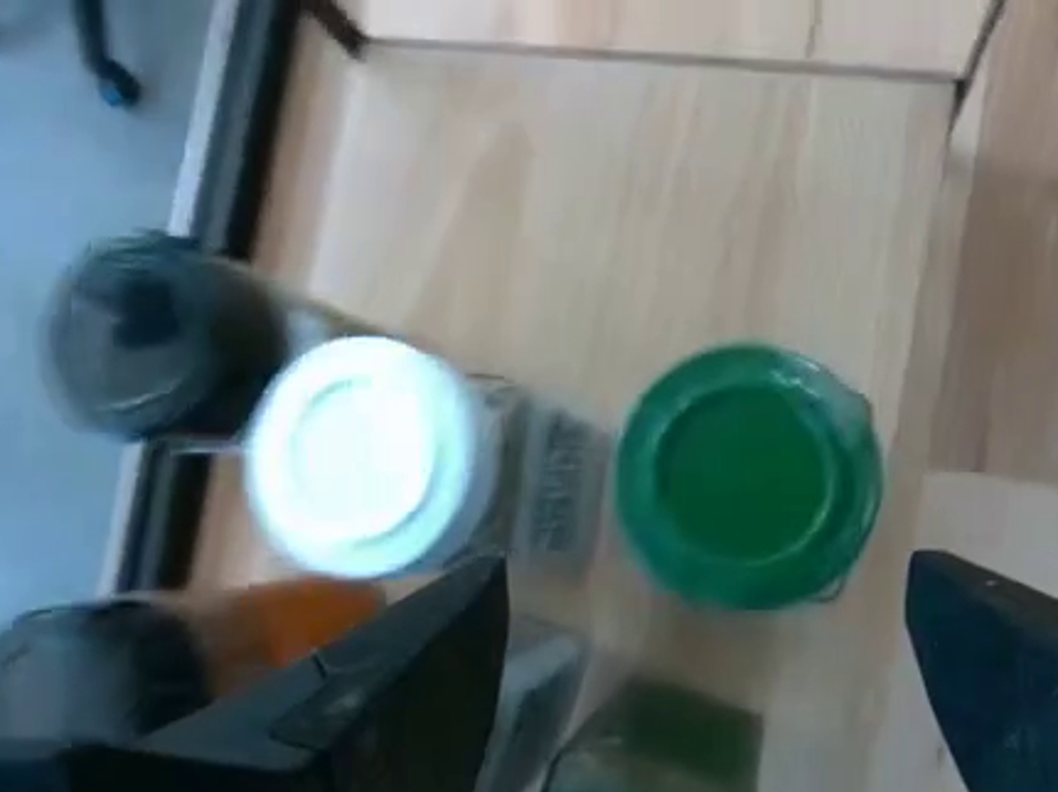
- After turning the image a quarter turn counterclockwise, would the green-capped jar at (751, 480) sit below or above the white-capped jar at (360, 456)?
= above
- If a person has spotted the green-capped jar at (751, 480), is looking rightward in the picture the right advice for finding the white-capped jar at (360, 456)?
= no
